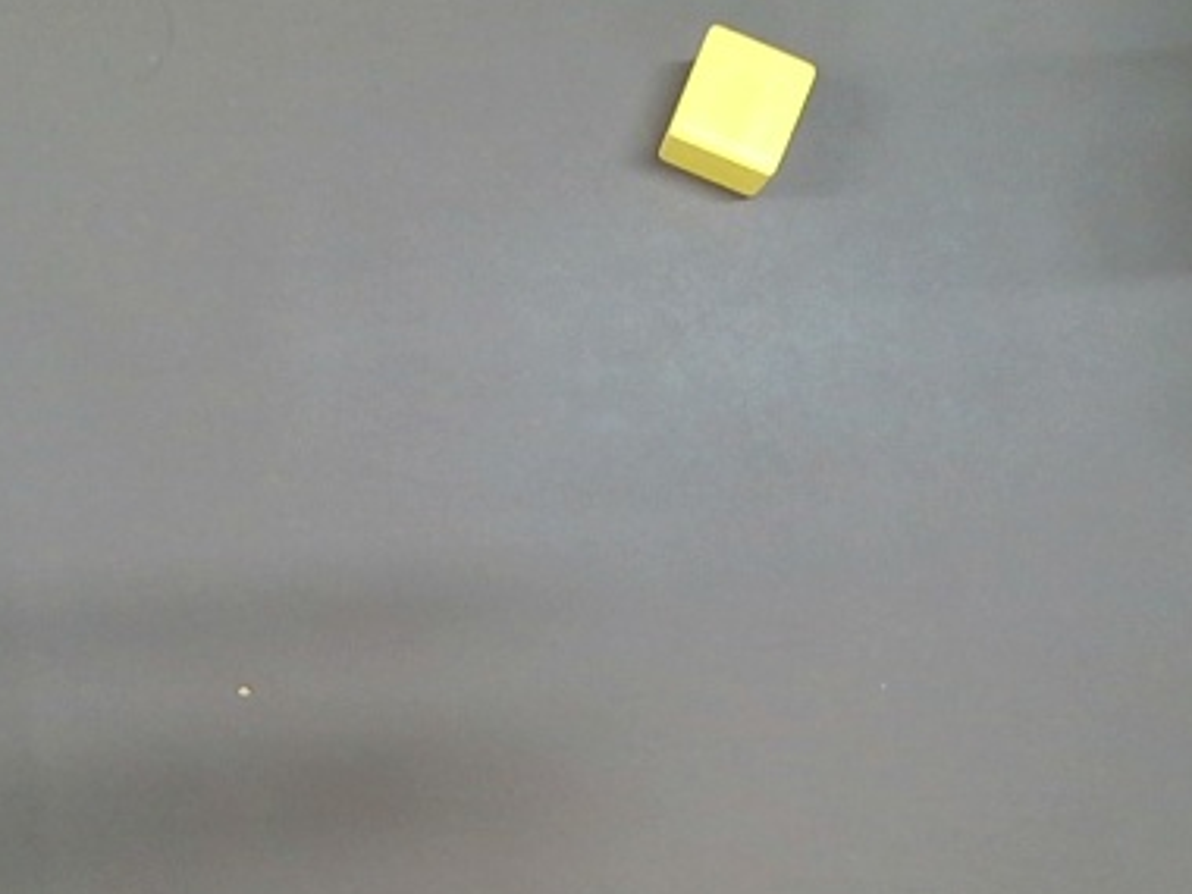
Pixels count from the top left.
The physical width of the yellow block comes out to 0.048 m.
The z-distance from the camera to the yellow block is 0.518 m.
